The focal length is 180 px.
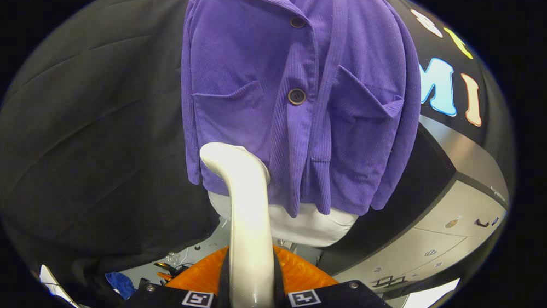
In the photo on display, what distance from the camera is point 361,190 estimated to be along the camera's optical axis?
0.269 m

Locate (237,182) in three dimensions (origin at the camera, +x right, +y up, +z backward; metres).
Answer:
(-0.028, -0.026, -0.136)

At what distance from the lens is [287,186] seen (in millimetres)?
246

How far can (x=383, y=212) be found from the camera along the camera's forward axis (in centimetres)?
38.3

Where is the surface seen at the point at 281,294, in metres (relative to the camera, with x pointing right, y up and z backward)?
(0.007, -0.079, -0.063)

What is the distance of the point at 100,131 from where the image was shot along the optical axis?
437mm

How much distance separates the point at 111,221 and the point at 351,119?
1039 millimetres

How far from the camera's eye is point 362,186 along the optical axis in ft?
0.871

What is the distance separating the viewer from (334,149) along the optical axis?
239 millimetres

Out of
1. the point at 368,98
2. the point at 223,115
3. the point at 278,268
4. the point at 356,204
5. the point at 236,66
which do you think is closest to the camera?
the point at 278,268

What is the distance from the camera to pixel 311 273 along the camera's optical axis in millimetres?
85

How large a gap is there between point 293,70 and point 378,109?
4.17 inches

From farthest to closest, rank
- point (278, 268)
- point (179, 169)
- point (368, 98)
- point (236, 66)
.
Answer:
1. point (179, 169)
2. point (236, 66)
3. point (368, 98)
4. point (278, 268)

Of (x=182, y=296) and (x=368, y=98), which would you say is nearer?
(x=182, y=296)

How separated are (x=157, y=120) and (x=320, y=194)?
74.9 centimetres

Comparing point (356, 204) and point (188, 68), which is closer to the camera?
point (188, 68)

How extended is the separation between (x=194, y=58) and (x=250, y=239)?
27.0 centimetres

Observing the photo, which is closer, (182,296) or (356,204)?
(182,296)

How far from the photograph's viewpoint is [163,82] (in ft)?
2.045

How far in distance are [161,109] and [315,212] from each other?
0.759 m

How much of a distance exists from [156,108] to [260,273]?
0.813m

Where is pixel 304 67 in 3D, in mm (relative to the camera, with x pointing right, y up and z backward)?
(38, 114, -181)

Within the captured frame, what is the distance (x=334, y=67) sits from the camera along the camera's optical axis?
0.165 m
